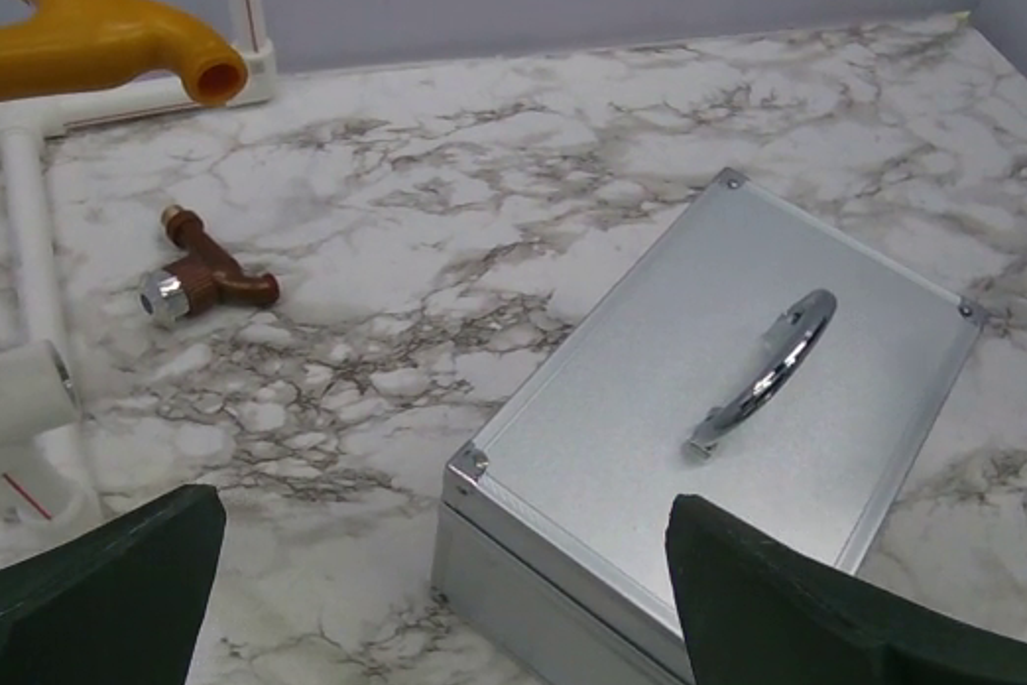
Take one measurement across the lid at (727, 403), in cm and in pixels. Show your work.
True span ≈ 15.3 cm
Edges: (592, 313), (887, 509)
Apparent span = √((887 - 592)² + (509 - 313)²) = 354 px
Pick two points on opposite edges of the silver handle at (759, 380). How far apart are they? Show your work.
True span ≈ 8.9 cm
Edges: (703, 456), (826, 292)
Apparent span = √((826 - 703)² + (456 - 292)²) = 205 px
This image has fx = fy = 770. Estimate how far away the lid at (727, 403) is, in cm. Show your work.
Distance from the camera = focal length · true span / apparent span = 770 · 15.3 / 354 = 33.3 cm
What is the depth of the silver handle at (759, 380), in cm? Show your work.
Distance from the camera = focal length · true span / apparent span = 770 · 8.9 / 205 = 33.4 cm
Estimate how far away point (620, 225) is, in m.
0.624
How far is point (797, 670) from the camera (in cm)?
8.9
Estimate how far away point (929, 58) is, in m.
0.797
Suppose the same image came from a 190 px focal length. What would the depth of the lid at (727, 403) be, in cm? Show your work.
Distance from the camera = focal length · true span / apparent span = 190 · 15.3 / 354 = 8.2 cm
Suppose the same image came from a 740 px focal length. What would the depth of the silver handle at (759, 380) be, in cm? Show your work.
Distance from the camera = focal length · true span / apparent span = 740 · 8.9 / 205 = 32.1 cm
